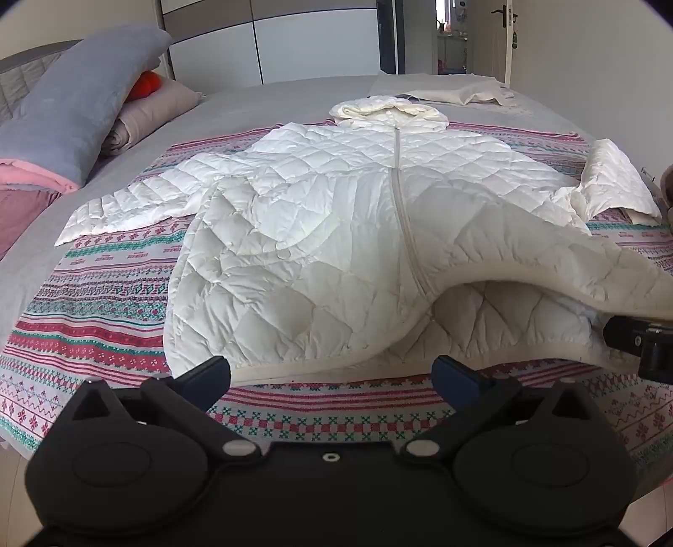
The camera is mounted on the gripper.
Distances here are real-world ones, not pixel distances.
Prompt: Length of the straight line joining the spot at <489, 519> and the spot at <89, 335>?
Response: 37cm

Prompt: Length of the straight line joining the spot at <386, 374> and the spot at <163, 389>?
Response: 16cm

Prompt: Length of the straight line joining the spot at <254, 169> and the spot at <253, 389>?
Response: 33cm

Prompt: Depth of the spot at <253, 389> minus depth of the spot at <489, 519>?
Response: 18cm

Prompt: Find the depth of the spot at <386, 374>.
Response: 21cm

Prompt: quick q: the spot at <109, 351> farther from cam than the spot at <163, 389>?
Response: yep

